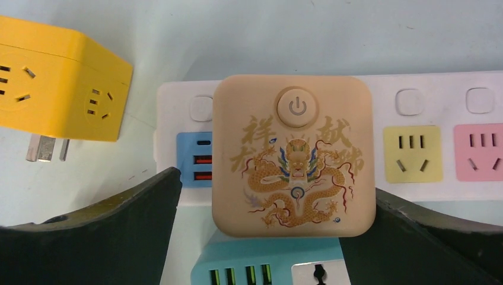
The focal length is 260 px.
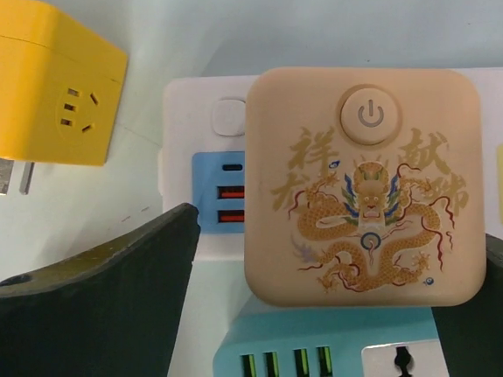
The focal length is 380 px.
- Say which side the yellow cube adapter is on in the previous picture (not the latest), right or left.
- Left.
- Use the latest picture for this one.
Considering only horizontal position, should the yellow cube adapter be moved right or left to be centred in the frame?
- Right.
